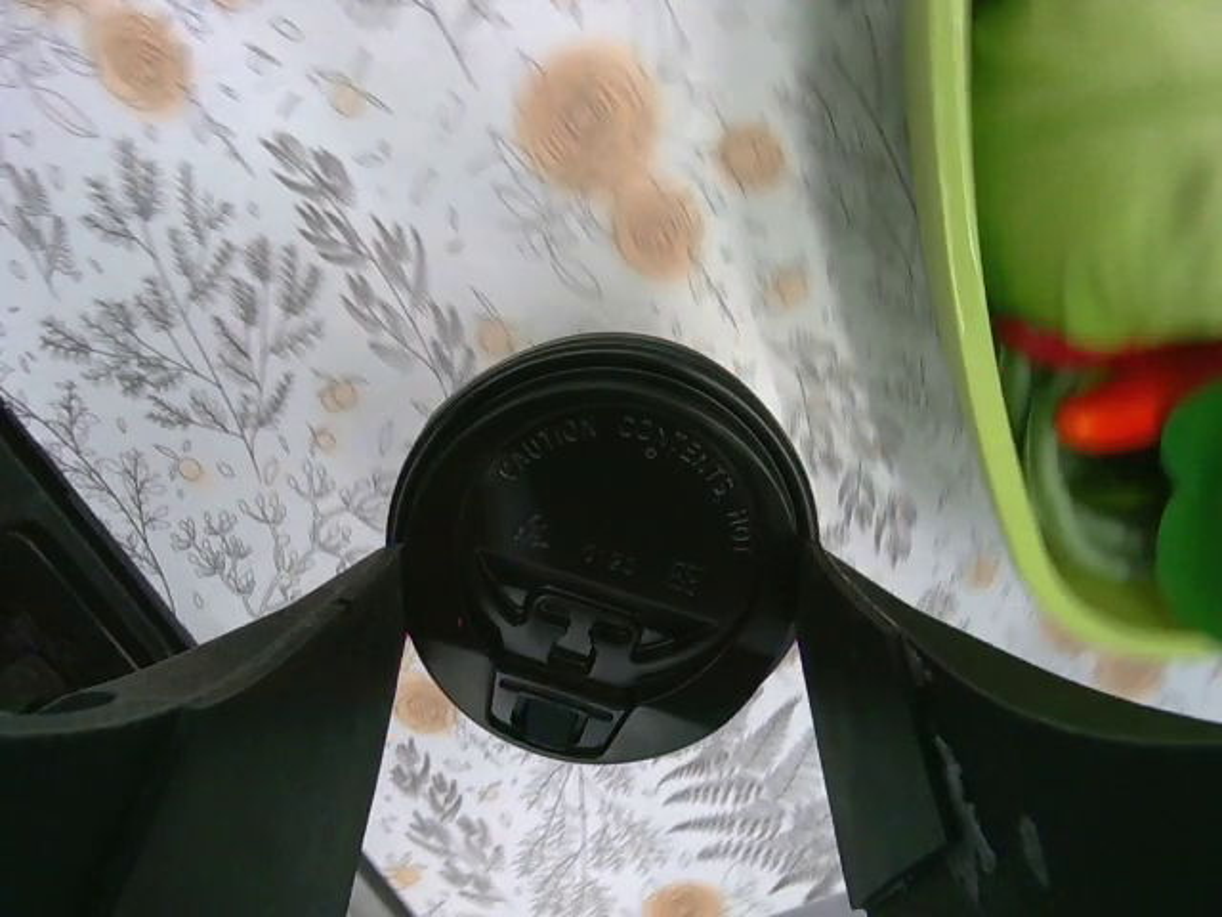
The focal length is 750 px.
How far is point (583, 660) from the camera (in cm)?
15.0
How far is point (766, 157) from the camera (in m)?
0.248
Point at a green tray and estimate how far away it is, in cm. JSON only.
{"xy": [1121, 619], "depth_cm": 22.7}
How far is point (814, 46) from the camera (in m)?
0.236
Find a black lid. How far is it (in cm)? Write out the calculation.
Position in the image: (604, 507)
Edges: (564, 341), (650, 756)
Apparent size = √((650 − 564)² + (756 − 341)²) = 424 px
True size ≈ 8.6 cm
Depth = focal length × true size ÷ apparent size = 750 × 8.6 ÷ 424 = 15.2 cm
